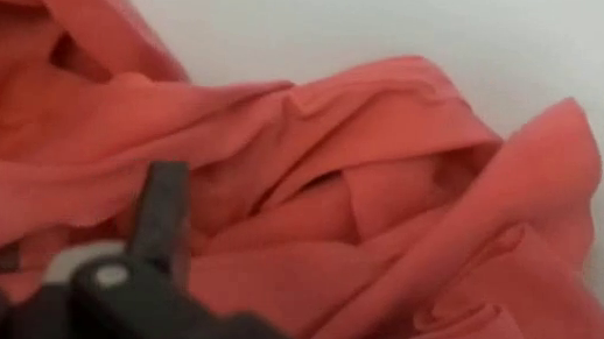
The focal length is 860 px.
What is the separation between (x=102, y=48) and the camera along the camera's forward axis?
0.23 meters

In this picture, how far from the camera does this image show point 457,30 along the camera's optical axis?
0.26 meters

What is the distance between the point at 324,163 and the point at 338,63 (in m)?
0.04

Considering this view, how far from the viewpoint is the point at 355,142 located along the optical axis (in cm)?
23.9

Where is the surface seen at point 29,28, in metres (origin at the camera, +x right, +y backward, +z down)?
(-0.077, -0.234, -0.040)

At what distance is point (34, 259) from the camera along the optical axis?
0.24 meters

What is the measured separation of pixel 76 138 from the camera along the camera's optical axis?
21.9 cm

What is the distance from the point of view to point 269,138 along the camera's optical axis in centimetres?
23.4

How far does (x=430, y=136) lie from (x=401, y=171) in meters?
0.01

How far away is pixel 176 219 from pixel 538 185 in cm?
13.4

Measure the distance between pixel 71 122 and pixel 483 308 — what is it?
121mm

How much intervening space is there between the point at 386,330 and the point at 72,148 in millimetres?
100

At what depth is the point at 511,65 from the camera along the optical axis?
263 mm

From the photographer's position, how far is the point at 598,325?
250mm

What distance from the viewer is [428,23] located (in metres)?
0.26

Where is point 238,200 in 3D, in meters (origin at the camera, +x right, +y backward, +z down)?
(-0.018, -0.246, 0.009)

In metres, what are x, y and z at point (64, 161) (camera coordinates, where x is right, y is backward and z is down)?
(-0.060, -0.215, -0.002)
